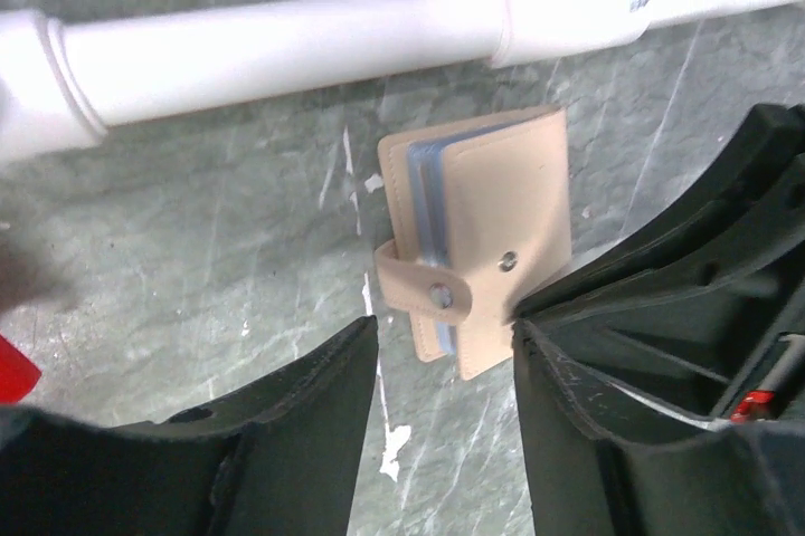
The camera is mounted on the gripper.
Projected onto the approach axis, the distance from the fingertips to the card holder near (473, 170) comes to 5.9 cm.
